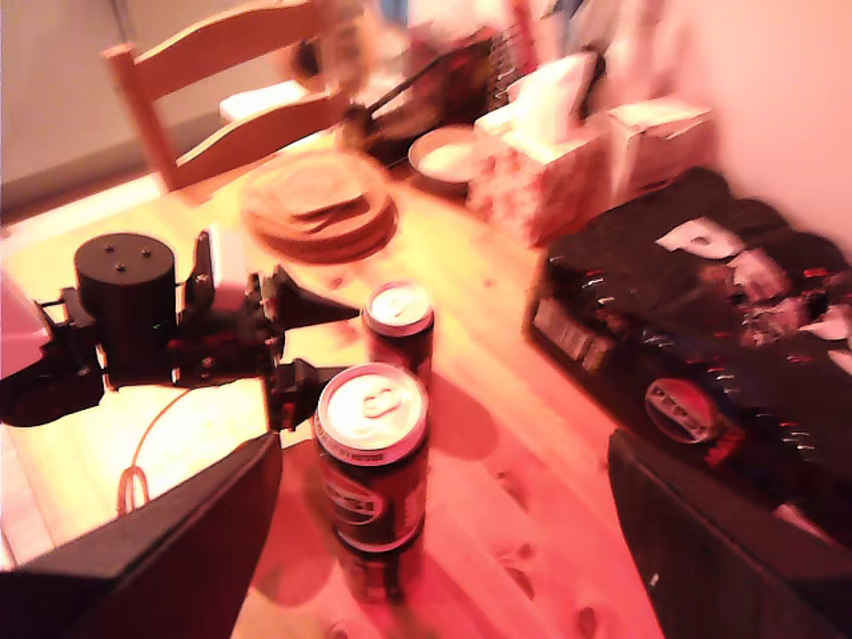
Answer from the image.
(1) Let's figure out how wide the silver lid seen at <370, 412> is.
Solution: ~5.9 centimeters
(2) Pick the nearer of the silver lid seen at <370, 412> and the can seen at <397, 316>.
Solution: the silver lid
(3) If I drew a straight line from the can seen at <397, 316> to the silver lid seen at <370, 412>, how long would it be?
Solution: ~20.2 centimeters
